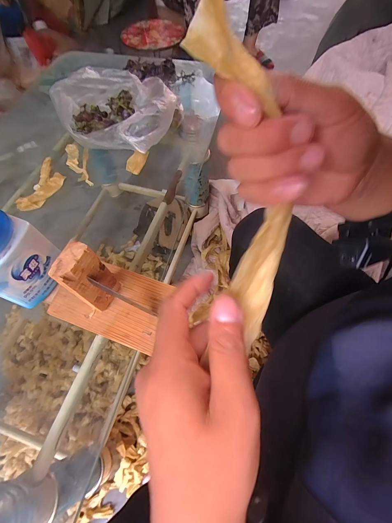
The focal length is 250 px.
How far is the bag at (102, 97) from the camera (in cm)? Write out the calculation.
Edge pixels: (50, 98), (177, 106)
True span ≈ 23.8 cm
Span in pixels = √((177 - 50)² + (106 - 98)²) = 127 px
Distance = focal length × true span / span in pixels = 250 × 23.8 / 127 = 46.9 cm
